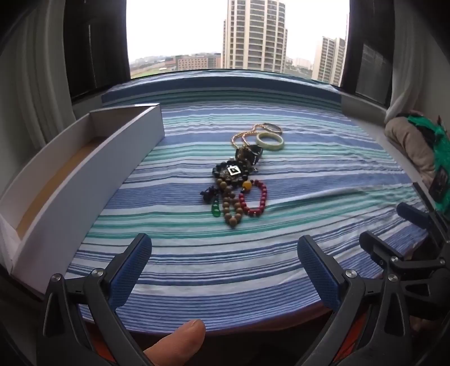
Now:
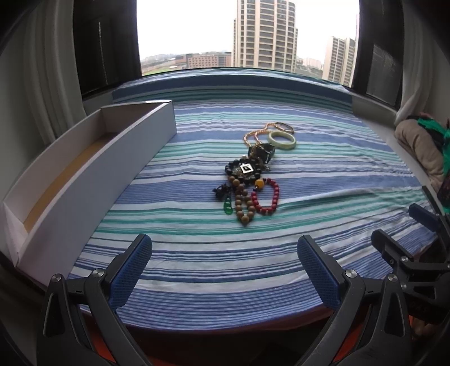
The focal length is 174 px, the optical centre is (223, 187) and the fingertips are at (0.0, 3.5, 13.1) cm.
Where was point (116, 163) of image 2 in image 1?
[105, 168]
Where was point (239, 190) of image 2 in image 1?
[227, 192]
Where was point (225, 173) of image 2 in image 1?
[213, 176]
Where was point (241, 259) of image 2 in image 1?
[230, 261]
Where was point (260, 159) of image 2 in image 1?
[247, 161]
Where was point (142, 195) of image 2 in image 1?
[131, 199]
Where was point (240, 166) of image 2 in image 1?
[227, 168]
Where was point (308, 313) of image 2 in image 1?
[300, 313]
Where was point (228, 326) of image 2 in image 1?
[220, 328]
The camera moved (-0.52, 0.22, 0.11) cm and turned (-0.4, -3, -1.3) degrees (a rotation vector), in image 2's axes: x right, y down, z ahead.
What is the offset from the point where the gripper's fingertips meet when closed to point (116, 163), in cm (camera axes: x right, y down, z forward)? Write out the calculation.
Same point in image 1: (105, 168)
Lens distortion: too large to triangulate
Depth by eye: about 27.2 cm
Right of the camera: about -19.3 cm
Down from the camera: about -4.3 cm
From the fingertips = (right, down, depth) - fingertips = (-19.3, -4.3, 27.2) - (0.0, 3.5, 13.1) = (-19.3, -7.8, 14.1) cm
If I closed now, would that point be between the fingertips? no
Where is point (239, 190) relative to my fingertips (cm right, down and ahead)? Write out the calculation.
Same point in image 1: (227, 192)
Lens distortion: small
With the camera's turn undone = (227, 192) rotated by (0.4, 3, 1.3) degrees = (236, 191)
Disparity in x = 236 - 239 = -3 px, too small to triangulate
Depth by eye: about 29.8 cm
Right of the camera = (x - centre x) * depth / focal length = (239 - 223) * 29.8 / 174 = 2.7 cm
Down from the camera = (y - centre y) * depth / focal length = (190 - 187) * 29.8 / 174 = 0.5 cm
From the fingertips = (right, down, depth) - fingertips = (2.7, 0.5, 29.8) - (0.0, 3.5, 13.1) = (2.7, -3.0, 16.7) cm
If I closed now, would that point be between the fingertips? no
